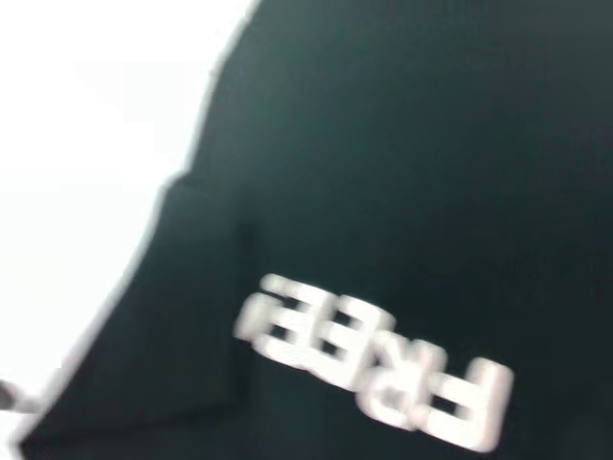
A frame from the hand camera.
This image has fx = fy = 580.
Depth comparison of the surface at [478, 100] and the surface at [512, 264]: the farther is the surface at [478, 100].
Measured from the camera, the farther of the surface at [100, 35] and the surface at [278, 166] is the surface at [100, 35].
Measured from the camera, the surface at [218, 101] is 54 cm away.
Seen from the camera, the surface at [374, 82] lies at a depth of 45 cm.
Measured in 3D, the distance from the surface at [478, 100] to the surface at [100, 35] is 52 cm.
